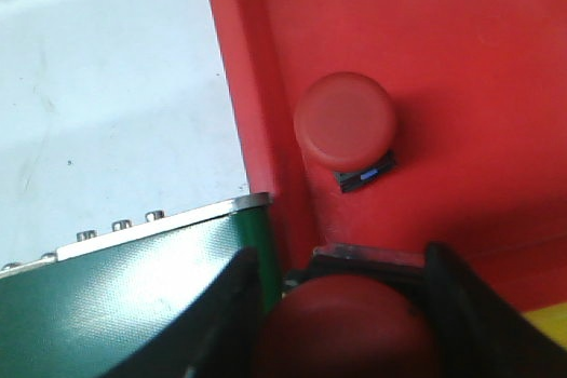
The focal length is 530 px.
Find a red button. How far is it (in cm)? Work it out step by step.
Position in the image: (345, 112)
Endpoints: (295, 122), (395, 122)
Size in pixels = 395 - 295 = 100 px
Real size ≈ 3.7 cm
Distance from the camera = focal length · real size / size in pixels = 530 · 3.7 / 100 = 19.6 cm
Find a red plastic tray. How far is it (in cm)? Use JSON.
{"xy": [520, 25], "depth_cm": 28.0}
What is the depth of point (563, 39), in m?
0.277
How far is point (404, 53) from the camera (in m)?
0.281
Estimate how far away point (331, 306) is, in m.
0.100
